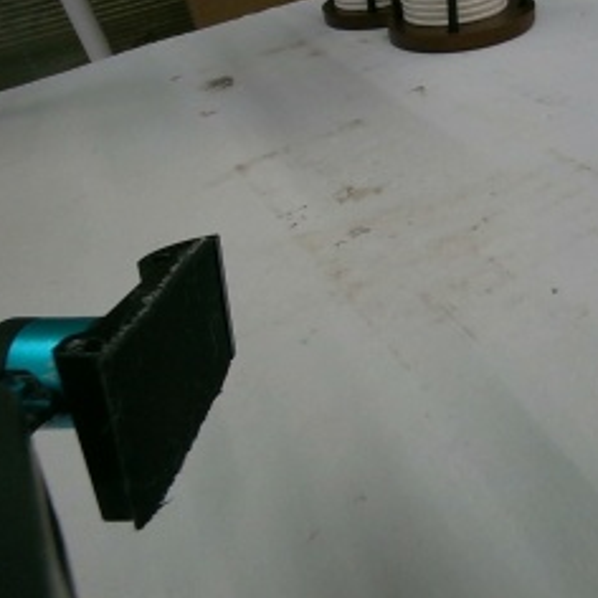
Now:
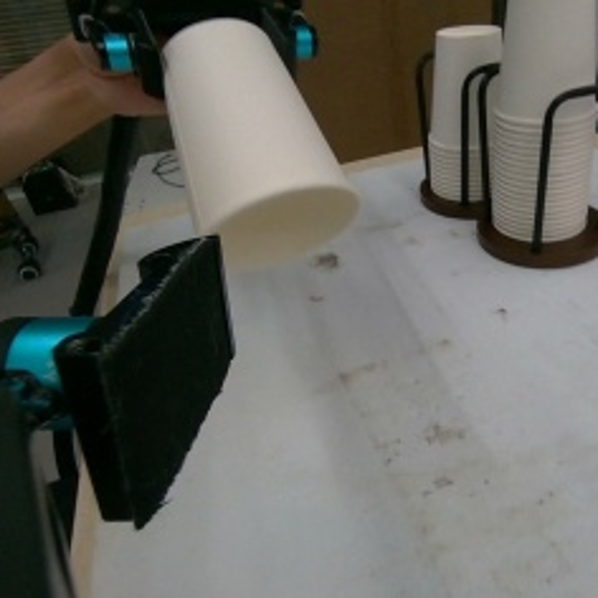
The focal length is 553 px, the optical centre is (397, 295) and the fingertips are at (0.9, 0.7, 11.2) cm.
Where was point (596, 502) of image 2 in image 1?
[537, 217]
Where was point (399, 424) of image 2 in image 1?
[306, 194]
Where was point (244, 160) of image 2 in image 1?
out of view
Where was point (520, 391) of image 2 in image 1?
[444, 146]
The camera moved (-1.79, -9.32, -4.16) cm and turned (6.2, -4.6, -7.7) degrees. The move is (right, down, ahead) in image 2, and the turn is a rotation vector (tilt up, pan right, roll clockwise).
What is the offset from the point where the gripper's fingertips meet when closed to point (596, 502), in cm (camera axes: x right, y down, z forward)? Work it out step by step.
In image 1: (537, 217)
Lens distortion: small
Without the rotation = (537, 217) rotated by (-6.2, 4.6, 7.7) degrees = (589, 299)
Parallax in y = 299 - 502 = -203 px
Pixels from centre = 299 - 295 = 4 px
Depth = (focal length * move down - pixels from centre * move ahead) / parallax = (553 * (-9.32) - 4 * (-4.16)) / (-203) = (-5153.96 - (-16.64)) / (-203) = -5137.32 / (-203) = 25.3 cm
Right of the camera ≈ 9.2 cm
Down from the camera ≈ 9.6 cm
From the fingertips = (right, down, depth) - fingertips = (9.2, 9.6, 25.3) - (0.9, 0.7, 11.2) = (8.3, 8.9, 14.1) cm
Between the fingers? no
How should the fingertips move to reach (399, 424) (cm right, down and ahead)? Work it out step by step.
In image 1: (306, 194)
Lens distortion: small
Without the rotation = (306, 194) rotated by (-6.2, 4.6, 7.7) degrees = (362, 247)
Parallax in y = 247 - 424 = -177 px
Pixels from centre = 247 - 295 = -48 px
Depth = (focal length * move down - pixels from centre * move ahead) / parallax = (553 * (-9.32) - (-48) * (-4.16)) / (-177) = (-5153.96 - 199.68) / (-177) = -5353.64 / (-177) = 30.2 cm
Right of the camera = (x - centre x) * depth / focal length = (399 - 397) * 30.2 / 553 = 0.1 cm
Down from the camera = (y - centre y) * depth / focal length = (424 - 295) * 30.2 / 553 = 7.0 cm
From the fingertips = (right, down, depth) - fingertips = (0.1, 7.0, 30.2) - (0.9, 0.7, 11.2) = (-0.8, 6.3, 19.0) cm
Between the fingers? no
